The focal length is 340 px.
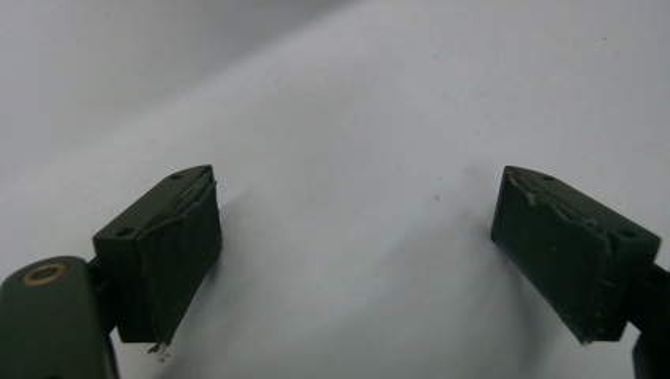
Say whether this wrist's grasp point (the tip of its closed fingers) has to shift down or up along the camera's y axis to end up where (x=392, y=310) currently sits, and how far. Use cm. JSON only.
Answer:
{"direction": "down", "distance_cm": 2.5}

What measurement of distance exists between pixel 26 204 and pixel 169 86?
59 millimetres

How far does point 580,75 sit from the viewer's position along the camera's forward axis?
0.131 m

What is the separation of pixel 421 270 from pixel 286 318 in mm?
40

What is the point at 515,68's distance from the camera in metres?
0.132

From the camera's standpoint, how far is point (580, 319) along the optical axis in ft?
0.216

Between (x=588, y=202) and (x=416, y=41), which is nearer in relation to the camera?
(x=588, y=202)

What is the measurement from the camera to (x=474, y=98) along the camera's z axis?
0.411ft

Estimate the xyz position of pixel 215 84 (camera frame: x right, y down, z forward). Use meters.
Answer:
(-0.044, -0.039, 0.127)

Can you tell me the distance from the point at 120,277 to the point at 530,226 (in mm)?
85

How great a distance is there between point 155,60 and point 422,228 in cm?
11.7

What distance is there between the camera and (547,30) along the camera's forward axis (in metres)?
0.141

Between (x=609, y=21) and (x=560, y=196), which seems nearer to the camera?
(x=560, y=196)

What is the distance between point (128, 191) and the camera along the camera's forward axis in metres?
0.107

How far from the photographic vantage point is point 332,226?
103 mm

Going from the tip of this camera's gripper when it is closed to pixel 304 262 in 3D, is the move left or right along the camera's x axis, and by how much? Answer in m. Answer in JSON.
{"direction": "left", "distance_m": 0.018}

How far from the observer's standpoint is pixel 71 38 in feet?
0.447

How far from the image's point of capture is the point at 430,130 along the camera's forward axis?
0.390ft

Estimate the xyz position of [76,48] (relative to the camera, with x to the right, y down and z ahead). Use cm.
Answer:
(-10.2, -5.6, 13.4)

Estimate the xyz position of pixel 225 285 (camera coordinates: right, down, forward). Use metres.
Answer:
(-0.031, 0.027, 0.095)

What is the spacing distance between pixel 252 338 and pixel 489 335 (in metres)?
0.063

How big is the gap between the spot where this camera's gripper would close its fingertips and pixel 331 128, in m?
0.031

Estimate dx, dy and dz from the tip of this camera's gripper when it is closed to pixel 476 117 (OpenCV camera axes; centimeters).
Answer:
(4.1, -3.3, 0.8)

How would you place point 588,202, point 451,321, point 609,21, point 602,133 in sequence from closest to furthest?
point 588,202
point 451,321
point 602,133
point 609,21

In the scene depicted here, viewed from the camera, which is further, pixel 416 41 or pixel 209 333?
pixel 416 41

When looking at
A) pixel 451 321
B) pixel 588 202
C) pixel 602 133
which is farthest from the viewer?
pixel 602 133

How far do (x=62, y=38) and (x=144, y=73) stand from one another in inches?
1.63
